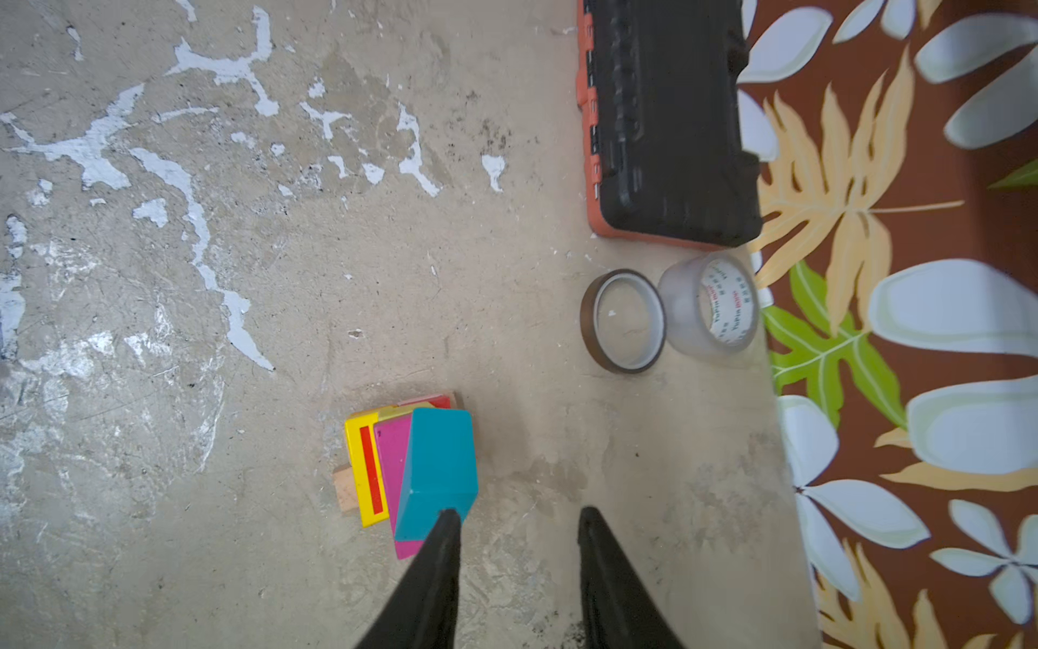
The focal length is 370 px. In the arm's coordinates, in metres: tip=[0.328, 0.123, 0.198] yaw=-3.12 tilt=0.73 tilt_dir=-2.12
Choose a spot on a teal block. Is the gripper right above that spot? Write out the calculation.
Teal block: pixel (441, 483)
Spot straight below the gripper: (435, 464)
Offset right in the image ≈ 0.002 m
Offset up in the image ≈ -0.007 m
Image right, in the arm's axes = (cos(yaw), sin(yaw)) = (cos(-3.12), sin(-3.12)) = (-1.000, -0.022)
Image up, in the arm's axes = (-sin(yaw), cos(yaw)) = (0.022, -1.000)
Move = offset right × image right + offset up × image up = 0.002 × (-1.000, -0.022) + (-0.007) × (0.022, -1.000) = (-0.002, 0.007) m
New position = tip + move = (0.328, 0.123) + (-0.002, 0.007) = (0.326, 0.130) m
Distance to move = √((-0.002)² + 0.007²) = 0.007 m
Lined up (within 0.02 m)? 0.007 < 0.02, so yes
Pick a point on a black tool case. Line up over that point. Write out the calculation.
Black tool case: pixel (672, 172)
Spot straight below the gripper: (435, 464)
Offset right in the image ≈ 0.211 m
Offset up in the image ≈ 0.201 m
Image right, in the arm's axes = (cos(yaw), sin(yaw)) = (cos(-3.12), sin(-3.12)) = (-1.000, -0.022)
Image up, in the arm's axes = (-sin(yaw), cos(yaw)) = (0.022, -1.000)
Move = offset right × image right + offset up × image up = 0.211 × (-1.000, -0.022) + 0.201 × (0.022, -1.000) = (-0.207, -0.206) m
New position = tip + move = (0.328, 0.123) + (-0.207, -0.206) = (0.121, -0.083) m
Distance to move = √((-0.207)² + (-0.206)²) = 0.292 m
Lined up before moving (within 0.02 m)? 0.292 ≥ 0.02, so no
